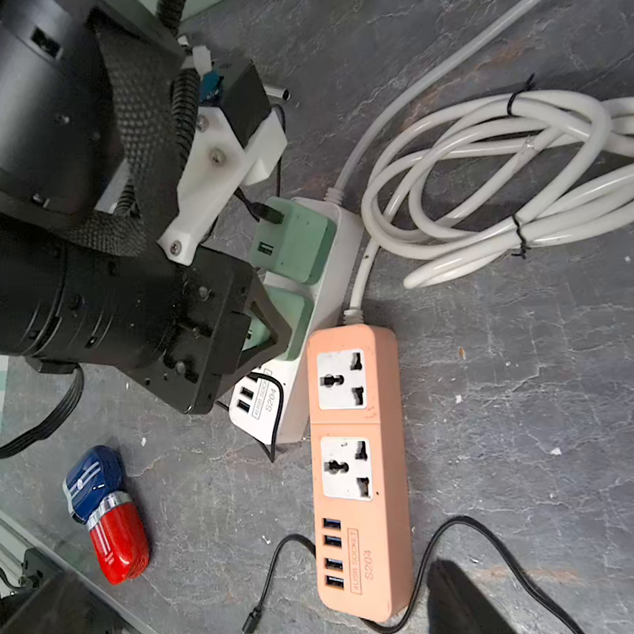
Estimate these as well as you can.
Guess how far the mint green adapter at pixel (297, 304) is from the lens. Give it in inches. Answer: approx. 12.1 in
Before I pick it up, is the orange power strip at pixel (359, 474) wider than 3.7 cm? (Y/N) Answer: Y
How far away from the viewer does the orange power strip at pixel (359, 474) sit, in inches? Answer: approx. 11.2 in
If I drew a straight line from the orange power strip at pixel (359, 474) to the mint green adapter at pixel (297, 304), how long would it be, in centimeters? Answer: approx. 10.3 cm
